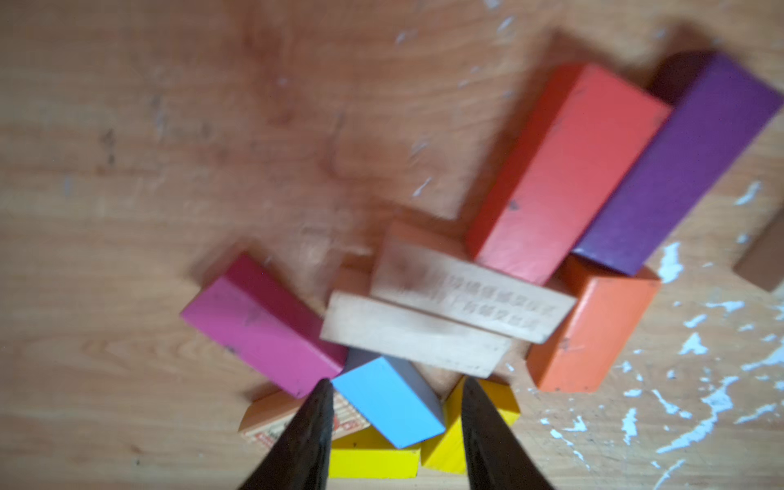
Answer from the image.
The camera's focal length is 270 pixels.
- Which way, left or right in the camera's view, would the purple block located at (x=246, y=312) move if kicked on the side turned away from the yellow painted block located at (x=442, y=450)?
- Right
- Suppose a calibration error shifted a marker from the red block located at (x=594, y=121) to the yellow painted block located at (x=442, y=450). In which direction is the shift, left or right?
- Left
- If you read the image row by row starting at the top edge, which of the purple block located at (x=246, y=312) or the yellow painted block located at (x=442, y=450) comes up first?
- The purple block
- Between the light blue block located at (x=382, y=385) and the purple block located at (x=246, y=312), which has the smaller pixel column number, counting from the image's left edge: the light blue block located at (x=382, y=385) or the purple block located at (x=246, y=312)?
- The purple block
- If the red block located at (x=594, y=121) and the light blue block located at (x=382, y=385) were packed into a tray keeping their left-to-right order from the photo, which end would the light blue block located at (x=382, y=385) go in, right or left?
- Left
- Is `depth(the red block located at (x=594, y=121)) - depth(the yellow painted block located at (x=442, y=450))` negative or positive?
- Negative
